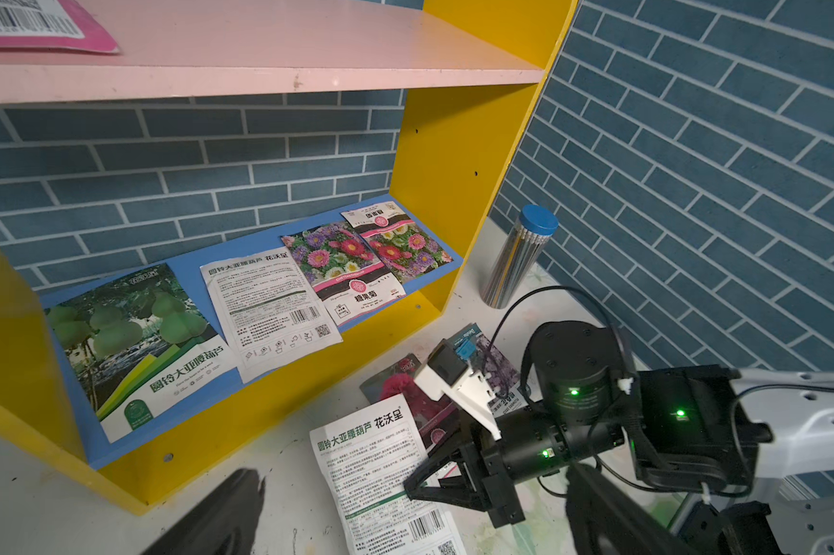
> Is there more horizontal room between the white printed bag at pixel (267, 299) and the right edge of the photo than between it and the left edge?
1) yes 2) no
1) yes
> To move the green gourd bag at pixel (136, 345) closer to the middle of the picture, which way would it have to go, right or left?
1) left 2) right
2) right
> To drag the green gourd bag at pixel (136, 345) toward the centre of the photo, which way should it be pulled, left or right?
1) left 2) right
2) right
